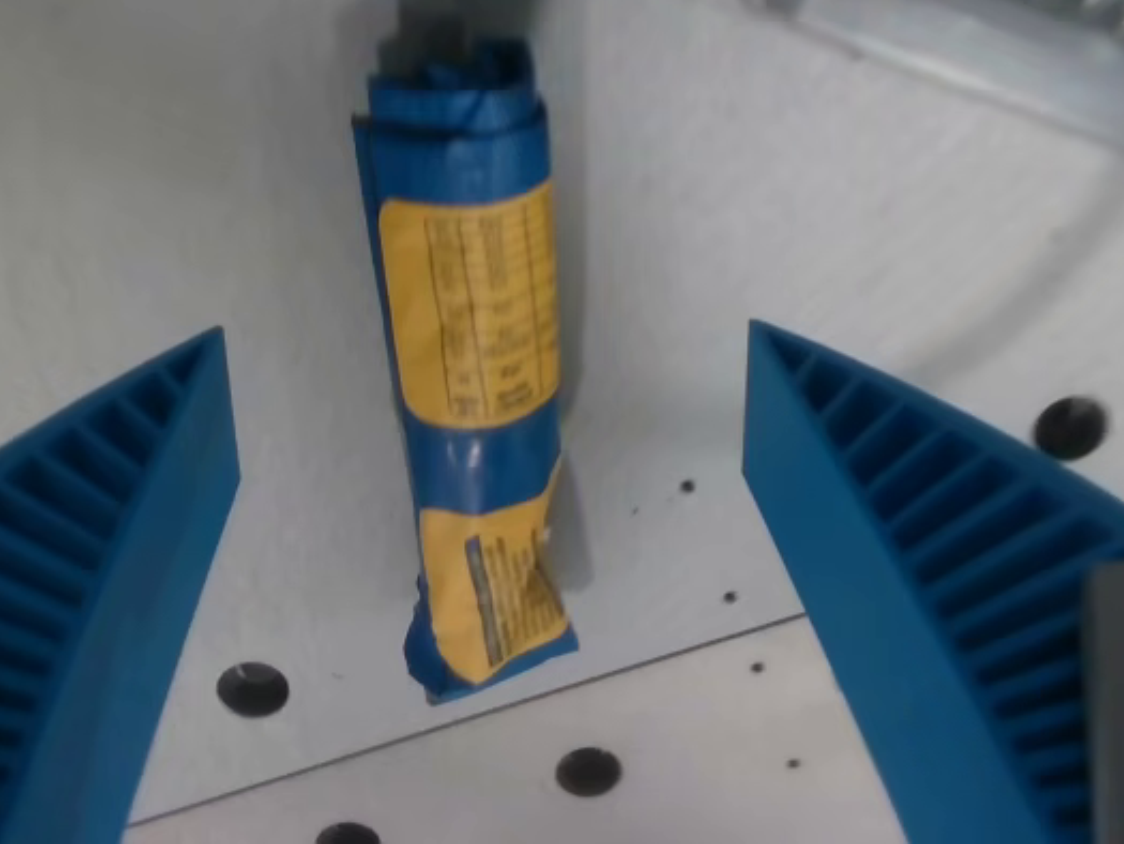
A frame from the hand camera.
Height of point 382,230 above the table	0.022 meters
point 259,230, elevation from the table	0.000 meters
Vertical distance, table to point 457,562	0.031 meters
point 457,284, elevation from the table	0.032 meters
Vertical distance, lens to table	0.256 meters
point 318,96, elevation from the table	0.000 meters
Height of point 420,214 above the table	0.029 meters
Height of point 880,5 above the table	0.018 meters
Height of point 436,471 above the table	0.028 meters
